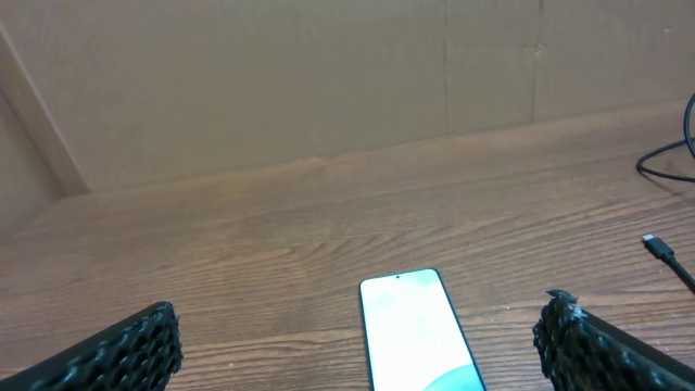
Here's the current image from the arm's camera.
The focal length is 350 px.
* **the surface at (x=162, y=84) camera distance:** 567 mm.
* **the surface at (x=449, y=292) distance from lens:** 315 mm.
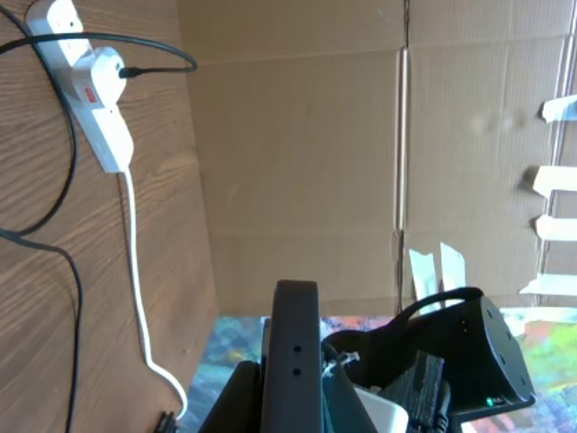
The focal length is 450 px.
* **the surface at (x=116, y=212) camera distance:** 594 mm.
* **the surface at (x=54, y=381) distance from lens:** 439 mm.
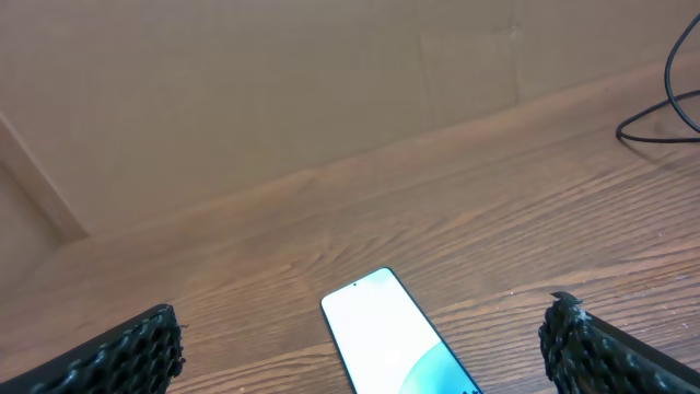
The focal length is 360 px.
* **the surface at (x=493, y=281) camera distance:** 305 mm.
* **the surface at (x=235, y=216) distance from lens:** 556 mm.
